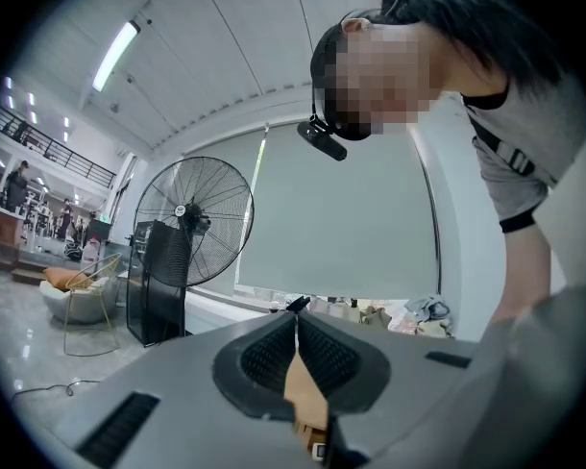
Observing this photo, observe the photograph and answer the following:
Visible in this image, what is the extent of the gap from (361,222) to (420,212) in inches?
22.50

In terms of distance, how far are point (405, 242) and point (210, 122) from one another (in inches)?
113.95

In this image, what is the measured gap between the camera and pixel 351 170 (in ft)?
4.08

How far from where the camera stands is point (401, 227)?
104.9 centimetres

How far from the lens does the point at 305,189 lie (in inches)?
51.21

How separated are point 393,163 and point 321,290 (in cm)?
136.9

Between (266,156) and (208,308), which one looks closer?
(208,308)

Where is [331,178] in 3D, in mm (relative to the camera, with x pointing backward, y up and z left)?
(-1267, 522, -359)

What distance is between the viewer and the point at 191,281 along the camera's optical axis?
706 mm

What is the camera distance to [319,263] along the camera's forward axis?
44.71 inches

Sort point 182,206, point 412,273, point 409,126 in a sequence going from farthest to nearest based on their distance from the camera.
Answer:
point 409,126 → point 412,273 → point 182,206

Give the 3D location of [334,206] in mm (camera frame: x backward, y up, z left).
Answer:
(-1208, 246, -360)

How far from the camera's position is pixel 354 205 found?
1171mm

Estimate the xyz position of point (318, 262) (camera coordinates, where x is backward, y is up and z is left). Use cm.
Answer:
(-114.0, -22.9, -20.5)

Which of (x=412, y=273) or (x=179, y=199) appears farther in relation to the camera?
(x=412, y=273)

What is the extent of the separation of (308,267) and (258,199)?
81.1 centimetres

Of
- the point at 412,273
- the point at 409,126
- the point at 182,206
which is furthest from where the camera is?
the point at 409,126

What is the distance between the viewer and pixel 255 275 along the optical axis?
48.57 inches

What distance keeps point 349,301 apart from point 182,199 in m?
1.37

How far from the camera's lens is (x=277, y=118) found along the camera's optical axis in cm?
160.4

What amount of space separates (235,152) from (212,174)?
3.580 ft

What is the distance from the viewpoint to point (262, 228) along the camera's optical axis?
1.31 meters

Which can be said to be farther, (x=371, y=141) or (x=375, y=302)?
(x=371, y=141)
